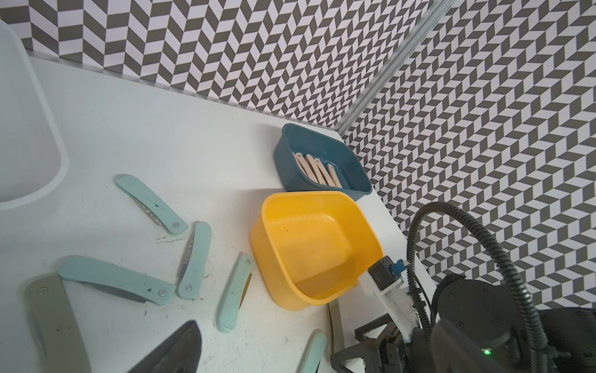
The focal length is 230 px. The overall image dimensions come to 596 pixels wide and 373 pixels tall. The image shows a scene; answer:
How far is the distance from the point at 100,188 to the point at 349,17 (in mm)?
600

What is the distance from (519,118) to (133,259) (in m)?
0.827

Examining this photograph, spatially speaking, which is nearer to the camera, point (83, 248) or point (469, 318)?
point (469, 318)

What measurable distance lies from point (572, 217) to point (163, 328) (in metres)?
0.822

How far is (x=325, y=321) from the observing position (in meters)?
0.355

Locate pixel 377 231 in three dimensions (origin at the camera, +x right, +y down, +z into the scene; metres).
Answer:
(0.213, 0.113, 0.609)

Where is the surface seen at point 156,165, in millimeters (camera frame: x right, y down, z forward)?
(-203, -27, 345)

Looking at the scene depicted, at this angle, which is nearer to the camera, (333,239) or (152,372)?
(152,372)

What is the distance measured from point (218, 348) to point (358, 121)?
2.635ft

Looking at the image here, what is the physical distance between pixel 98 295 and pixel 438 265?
2.667ft

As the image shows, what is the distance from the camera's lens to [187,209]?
331mm

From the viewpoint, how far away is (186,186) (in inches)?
13.93

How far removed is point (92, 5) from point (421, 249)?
0.909 meters

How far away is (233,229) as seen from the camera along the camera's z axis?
35.7 centimetres

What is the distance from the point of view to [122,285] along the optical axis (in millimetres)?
233

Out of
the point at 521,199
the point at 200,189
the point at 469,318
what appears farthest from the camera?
the point at 521,199

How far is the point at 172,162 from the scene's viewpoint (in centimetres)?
36.4

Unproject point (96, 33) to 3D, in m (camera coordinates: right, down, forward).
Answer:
(-0.305, -0.217, 0.374)

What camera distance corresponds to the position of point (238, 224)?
0.368 meters

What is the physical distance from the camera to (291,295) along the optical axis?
289 millimetres

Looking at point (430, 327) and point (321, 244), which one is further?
point (321, 244)

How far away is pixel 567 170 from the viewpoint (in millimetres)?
515

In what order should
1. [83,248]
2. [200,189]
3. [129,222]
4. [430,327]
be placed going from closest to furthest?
[430,327] < [83,248] < [129,222] < [200,189]
